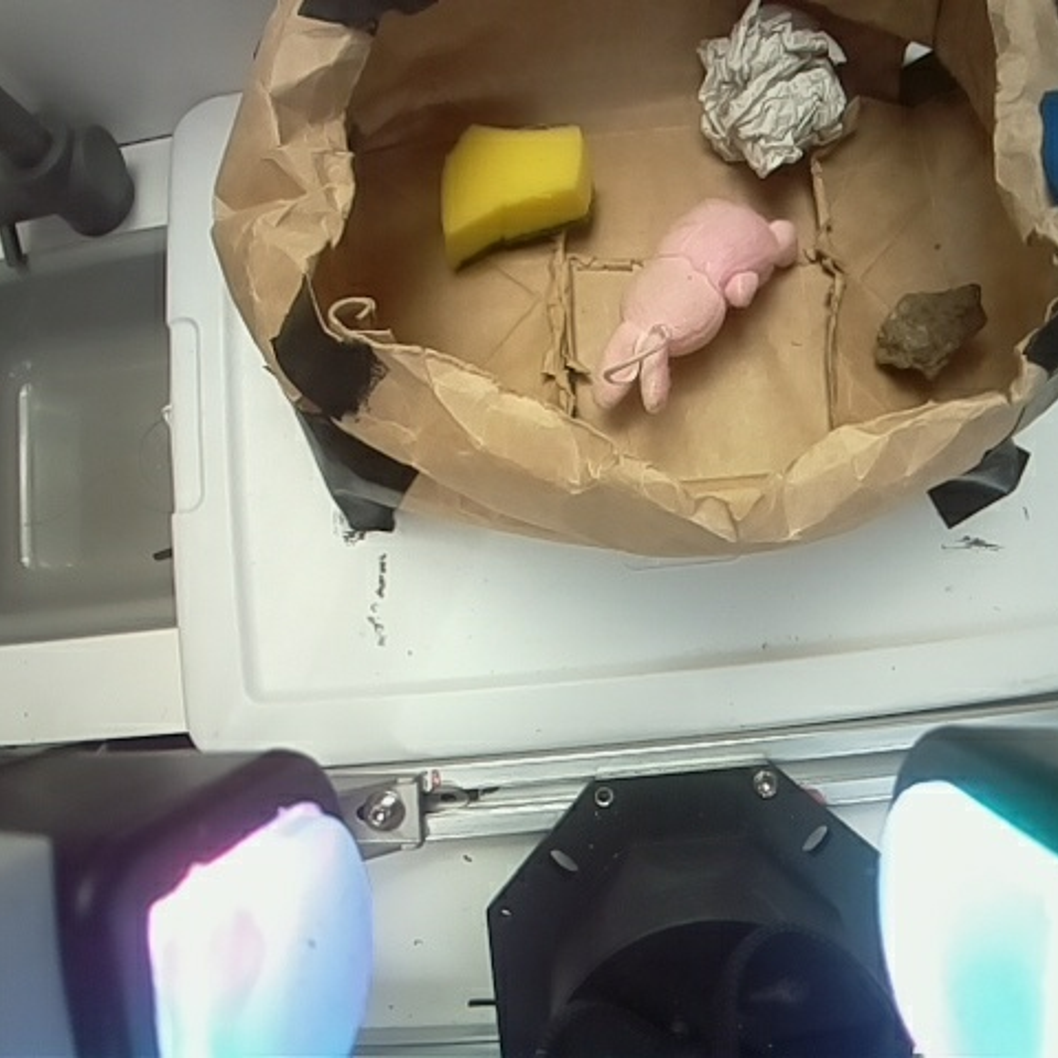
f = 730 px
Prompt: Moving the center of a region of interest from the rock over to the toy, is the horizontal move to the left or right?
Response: left

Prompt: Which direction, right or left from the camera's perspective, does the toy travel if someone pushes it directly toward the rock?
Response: right

